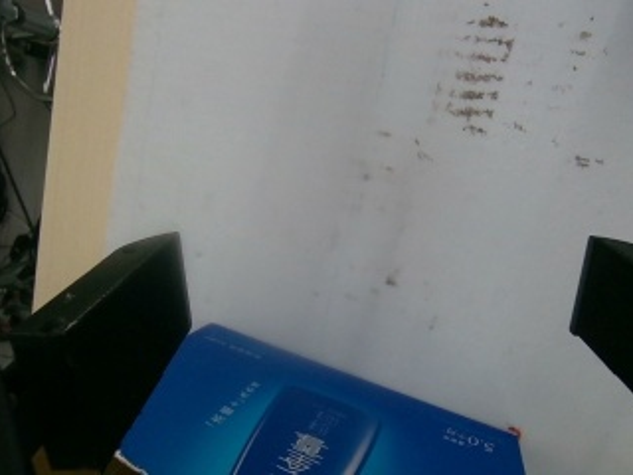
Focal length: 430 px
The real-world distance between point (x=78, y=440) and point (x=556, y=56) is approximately 0.298 m.
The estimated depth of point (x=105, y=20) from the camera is 0.356 m.
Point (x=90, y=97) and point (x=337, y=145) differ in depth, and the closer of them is point (x=337, y=145).
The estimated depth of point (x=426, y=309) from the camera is 0.298 m.
